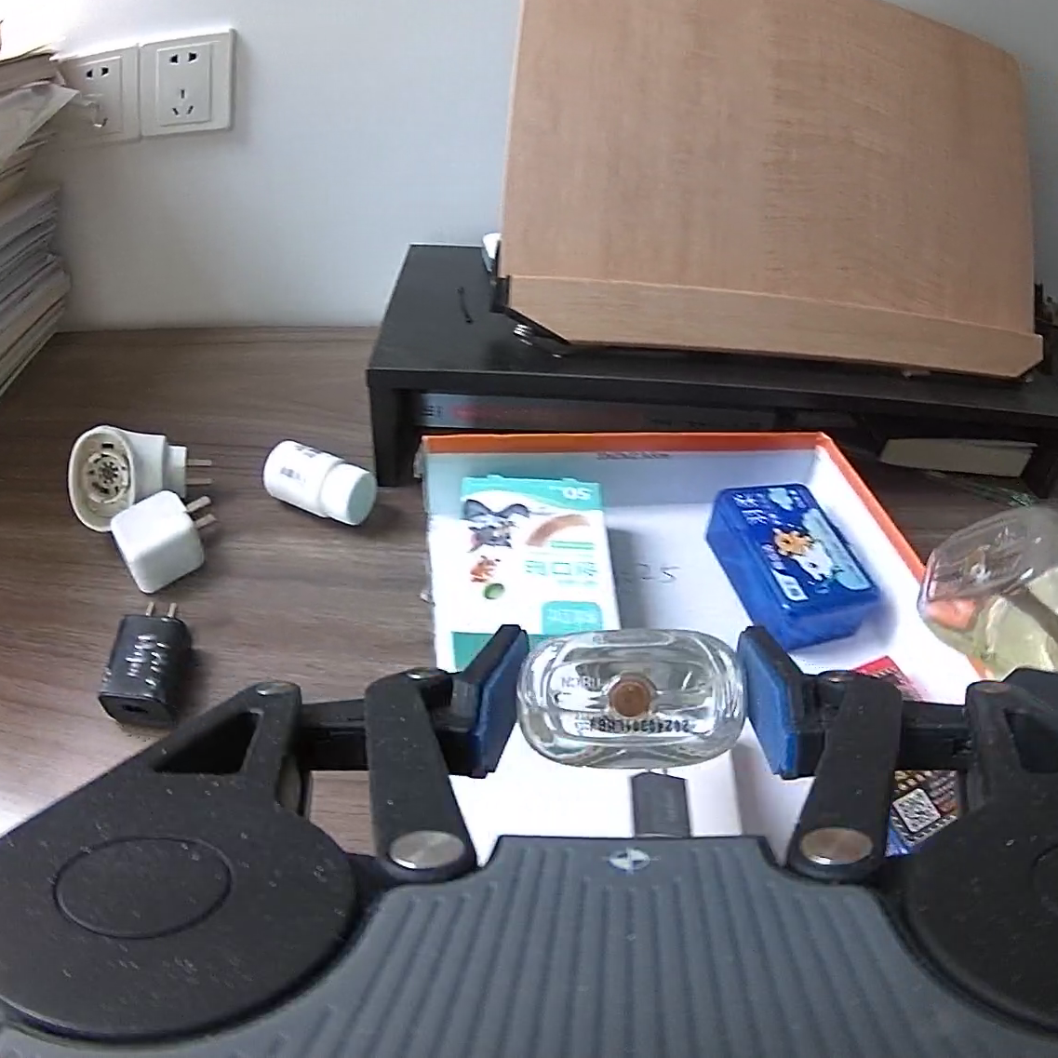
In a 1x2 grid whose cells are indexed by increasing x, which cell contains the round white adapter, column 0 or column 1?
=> column 0
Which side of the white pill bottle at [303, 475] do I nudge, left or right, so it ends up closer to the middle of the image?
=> left
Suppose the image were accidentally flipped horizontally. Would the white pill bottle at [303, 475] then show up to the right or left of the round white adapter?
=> left
